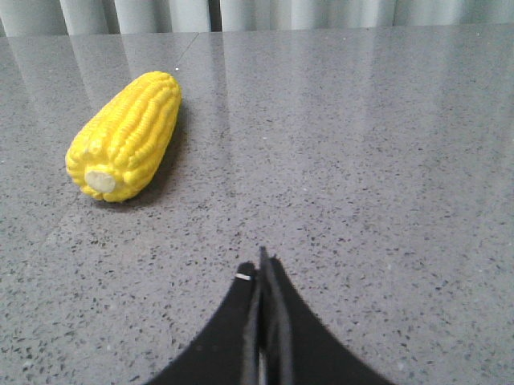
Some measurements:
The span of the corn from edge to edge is 5.5 centimeters.
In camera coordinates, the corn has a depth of 22.6 centimeters.
